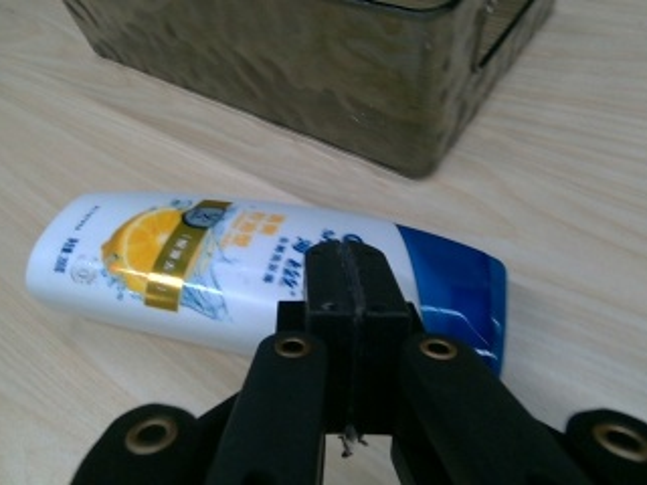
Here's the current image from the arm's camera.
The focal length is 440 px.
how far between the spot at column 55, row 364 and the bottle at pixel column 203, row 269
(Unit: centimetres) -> 8.4
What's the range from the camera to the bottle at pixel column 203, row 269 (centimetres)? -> 14.3
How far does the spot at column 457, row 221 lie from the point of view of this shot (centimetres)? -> 18.2
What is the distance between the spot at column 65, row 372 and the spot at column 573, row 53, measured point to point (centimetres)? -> 27.7
